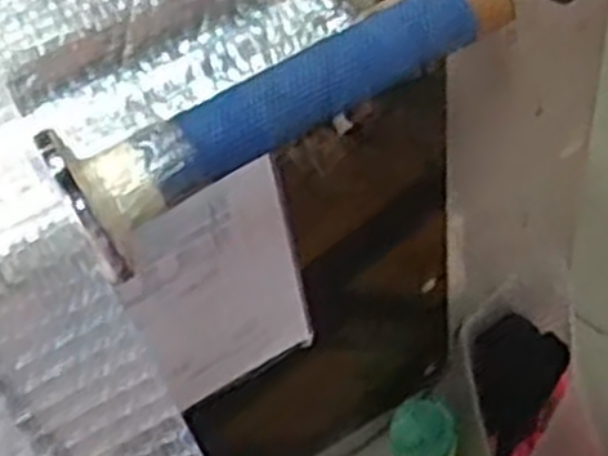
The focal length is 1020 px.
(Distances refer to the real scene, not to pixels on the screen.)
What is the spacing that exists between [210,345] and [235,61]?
0.278 m

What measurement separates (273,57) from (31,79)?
140mm

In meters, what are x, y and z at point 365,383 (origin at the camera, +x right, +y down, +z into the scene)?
(0.066, 0.162, 1.090)

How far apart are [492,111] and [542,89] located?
0.154 ft

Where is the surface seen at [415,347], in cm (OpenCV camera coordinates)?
(11.4, 12.0, 104.0)

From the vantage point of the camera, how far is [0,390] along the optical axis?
0.467 m

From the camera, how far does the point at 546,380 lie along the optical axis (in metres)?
1.127

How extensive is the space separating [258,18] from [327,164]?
13.3cm

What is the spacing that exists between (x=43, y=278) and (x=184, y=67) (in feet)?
0.658

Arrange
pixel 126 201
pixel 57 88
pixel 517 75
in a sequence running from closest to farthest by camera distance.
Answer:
pixel 126 201
pixel 57 88
pixel 517 75

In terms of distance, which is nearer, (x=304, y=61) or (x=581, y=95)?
(x=304, y=61)

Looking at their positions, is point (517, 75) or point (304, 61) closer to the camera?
point (304, 61)

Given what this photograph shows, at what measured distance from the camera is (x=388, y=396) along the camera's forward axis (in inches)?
43.34

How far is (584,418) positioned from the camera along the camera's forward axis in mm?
1134

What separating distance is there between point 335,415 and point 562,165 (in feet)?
1.255

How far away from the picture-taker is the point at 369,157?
735mm

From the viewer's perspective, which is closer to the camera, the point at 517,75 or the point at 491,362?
the point at 517,75

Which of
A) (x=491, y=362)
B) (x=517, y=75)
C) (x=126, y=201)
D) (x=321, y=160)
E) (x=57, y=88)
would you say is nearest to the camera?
(x=126, y=201)

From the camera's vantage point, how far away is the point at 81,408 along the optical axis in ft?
1.561

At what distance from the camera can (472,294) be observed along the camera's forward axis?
3.590 feet

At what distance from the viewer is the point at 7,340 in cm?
46.3

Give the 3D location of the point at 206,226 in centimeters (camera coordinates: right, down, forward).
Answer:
(-6.5, -0.2, 70.9)

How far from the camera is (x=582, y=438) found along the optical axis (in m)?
1.142
